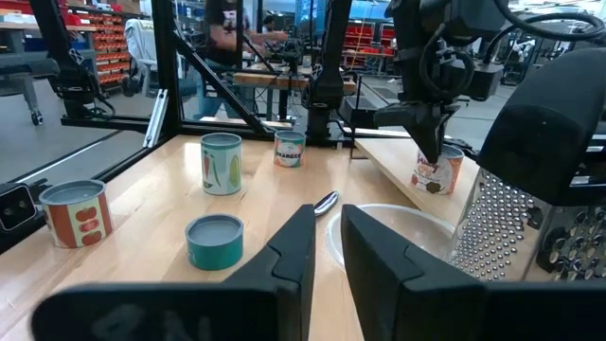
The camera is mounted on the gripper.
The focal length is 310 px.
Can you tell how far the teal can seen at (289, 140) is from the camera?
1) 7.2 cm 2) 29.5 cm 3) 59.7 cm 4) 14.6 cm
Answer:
3)
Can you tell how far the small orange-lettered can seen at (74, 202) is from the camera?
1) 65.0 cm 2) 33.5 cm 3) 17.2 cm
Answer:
2)
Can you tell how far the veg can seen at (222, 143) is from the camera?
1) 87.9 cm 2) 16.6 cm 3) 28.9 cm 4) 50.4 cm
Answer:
4)
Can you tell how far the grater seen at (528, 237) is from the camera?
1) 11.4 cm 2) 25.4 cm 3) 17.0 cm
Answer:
3)
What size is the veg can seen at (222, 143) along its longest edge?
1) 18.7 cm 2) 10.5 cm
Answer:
2)
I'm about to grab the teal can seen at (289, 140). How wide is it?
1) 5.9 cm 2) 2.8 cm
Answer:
1)
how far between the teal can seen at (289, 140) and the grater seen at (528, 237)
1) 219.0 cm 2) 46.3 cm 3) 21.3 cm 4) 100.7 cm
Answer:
2)
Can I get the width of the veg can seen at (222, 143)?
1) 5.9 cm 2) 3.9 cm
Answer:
1)
